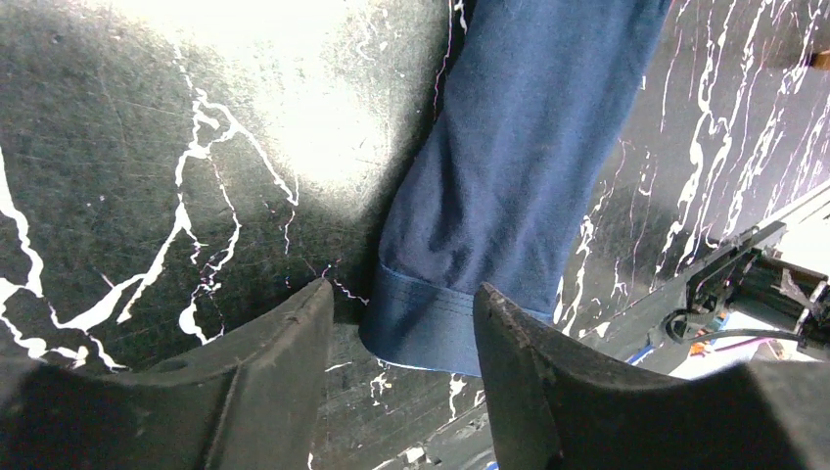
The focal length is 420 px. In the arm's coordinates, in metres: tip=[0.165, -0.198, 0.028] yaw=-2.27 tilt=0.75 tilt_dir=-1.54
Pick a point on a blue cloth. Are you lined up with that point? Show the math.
Blue cloth: pixel (543, 80)
Going straight down, the gripper lands at: (399, 288)
Error right in the picture ≈ 0.065 m
Error up in the picture ≈ 0.068 m
Picture right, in the arm's axes = (cos(yaw), sin(yaw)) = (cos(-2.27), sin(-2.27)) = (-0.644, -0.765)
Picture up, in the arm's axes = (-sin(yaw), cos(yaw)) = (0.765, -0.644)
Move = error right · picture right + error up · picture up = 0.065 · (-0.644, -0.765) + 0.068 · (0.765, -0.644) = (0.010, -0.094) m
Target = tip + move = (0.165, -0.198) + (0.010, -0.094) = (0.175, -0.292) m
Distance to move = √(0.010² + (-0.094)²) = 0.095 m
Lined up (within 0.02 m)? 0.095 ≥ 0.02, so no
